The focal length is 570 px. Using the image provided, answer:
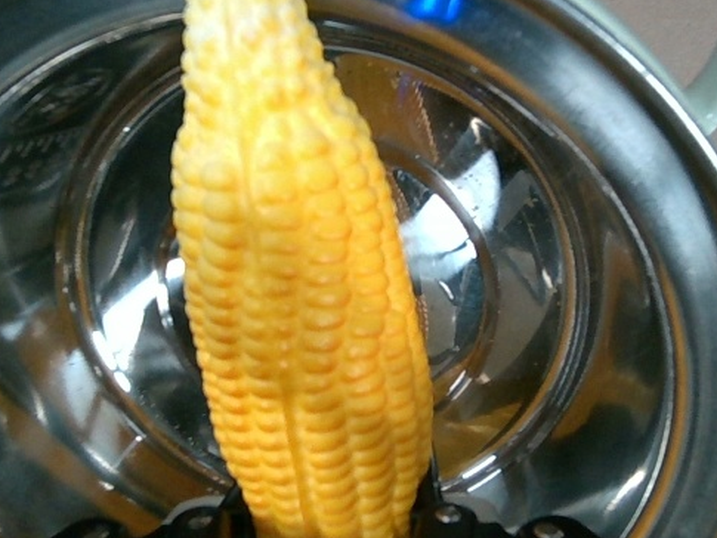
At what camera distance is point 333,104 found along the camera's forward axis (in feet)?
0.325

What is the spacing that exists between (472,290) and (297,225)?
4.79 inches

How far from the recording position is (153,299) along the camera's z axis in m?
0.208

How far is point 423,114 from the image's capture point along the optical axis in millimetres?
172

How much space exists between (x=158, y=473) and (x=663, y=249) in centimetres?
18.0

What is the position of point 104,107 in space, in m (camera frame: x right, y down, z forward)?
(-0.071, -0.045, 0.160)

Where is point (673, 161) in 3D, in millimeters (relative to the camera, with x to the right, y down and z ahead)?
(64, -22, 112)

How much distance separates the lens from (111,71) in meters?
0.147

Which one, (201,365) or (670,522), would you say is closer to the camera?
(201,365)

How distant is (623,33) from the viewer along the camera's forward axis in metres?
0.215

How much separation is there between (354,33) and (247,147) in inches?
2.12

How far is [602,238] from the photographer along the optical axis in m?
0.144

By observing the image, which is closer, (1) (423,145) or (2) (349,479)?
(2) (349,479)

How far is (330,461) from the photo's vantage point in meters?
0.112

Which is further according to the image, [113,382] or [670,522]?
[113,382]

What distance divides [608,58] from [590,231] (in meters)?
0.053

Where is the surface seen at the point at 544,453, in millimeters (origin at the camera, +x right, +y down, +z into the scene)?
(58, 58, 177)

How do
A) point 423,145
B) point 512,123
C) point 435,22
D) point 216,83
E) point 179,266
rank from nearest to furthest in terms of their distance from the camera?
1. point 216,83
2. point 435,22
3. point 512,123
4. point 423,145
5. point 179,266

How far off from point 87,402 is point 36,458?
0.023 metres

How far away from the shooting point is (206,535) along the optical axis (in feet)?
0.365

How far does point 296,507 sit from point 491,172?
110 millimetres

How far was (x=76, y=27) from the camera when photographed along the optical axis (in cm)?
12.7

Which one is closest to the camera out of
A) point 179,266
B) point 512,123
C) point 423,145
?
point 512,123
